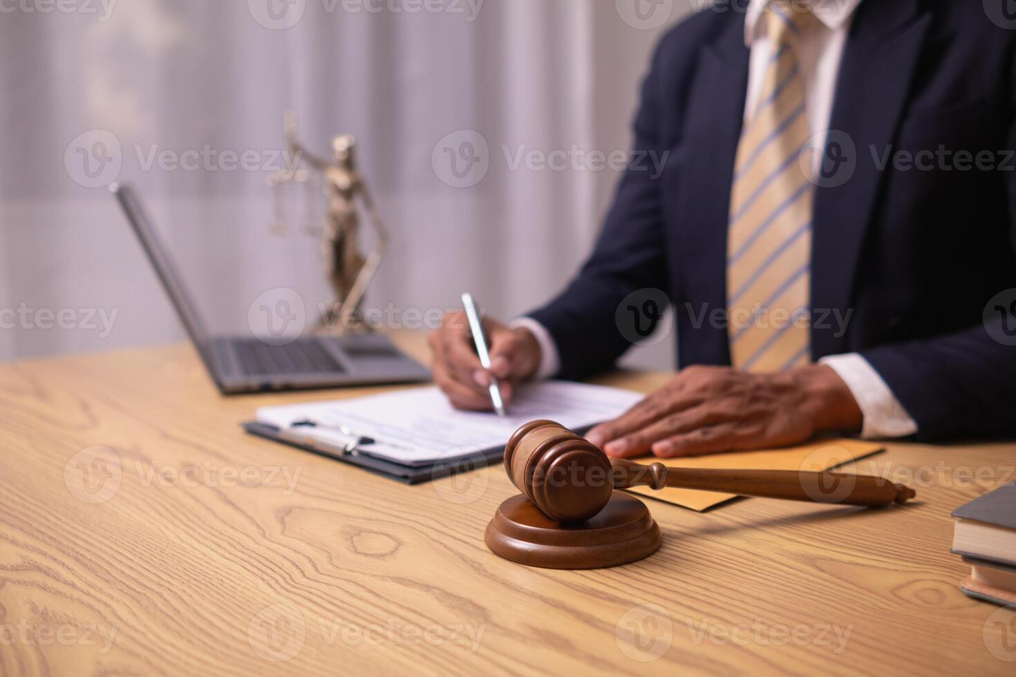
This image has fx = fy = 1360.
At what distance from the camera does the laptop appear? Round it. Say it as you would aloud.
one hundred twenty-three centimetres
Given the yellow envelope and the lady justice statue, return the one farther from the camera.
the lady justice statue
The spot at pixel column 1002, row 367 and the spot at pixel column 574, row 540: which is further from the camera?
the spot at pixel column 1002, row 367
